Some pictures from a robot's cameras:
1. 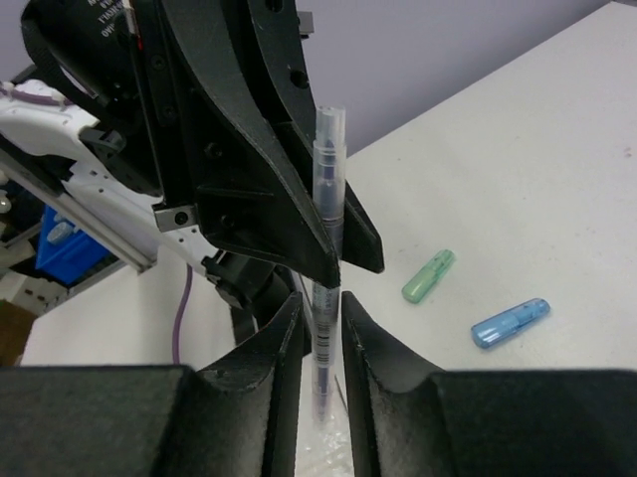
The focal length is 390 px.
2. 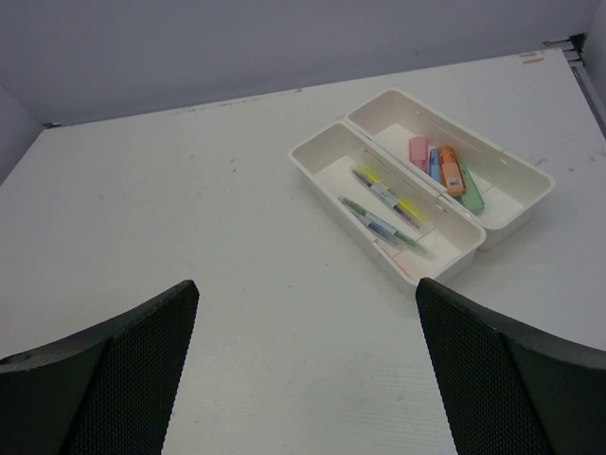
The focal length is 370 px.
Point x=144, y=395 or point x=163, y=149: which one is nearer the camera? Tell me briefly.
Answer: Looks like point x=144, y=395.
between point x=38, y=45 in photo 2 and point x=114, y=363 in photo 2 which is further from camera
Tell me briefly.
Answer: Point x=38, y=45 in photo 2, it's more distant.
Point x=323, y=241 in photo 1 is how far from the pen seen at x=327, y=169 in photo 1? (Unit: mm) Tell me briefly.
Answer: ~21 millimetres
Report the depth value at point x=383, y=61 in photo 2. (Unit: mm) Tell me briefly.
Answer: Roughly 693 millimetres.
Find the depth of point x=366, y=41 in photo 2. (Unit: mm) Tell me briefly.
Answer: Roughly 666 millimetres from the viewpoint.
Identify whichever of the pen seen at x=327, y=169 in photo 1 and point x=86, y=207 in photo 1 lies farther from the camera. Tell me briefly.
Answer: Looks like point x=86, y=207 in photo 1.
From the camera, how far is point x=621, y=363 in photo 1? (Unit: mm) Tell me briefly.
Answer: 362 millimetres.
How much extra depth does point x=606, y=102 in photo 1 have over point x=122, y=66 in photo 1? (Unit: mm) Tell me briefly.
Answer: My estimate is 350 millimetres.
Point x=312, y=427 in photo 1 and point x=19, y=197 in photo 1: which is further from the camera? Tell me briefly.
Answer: Point x=19, y=197 in photo 1 is further.
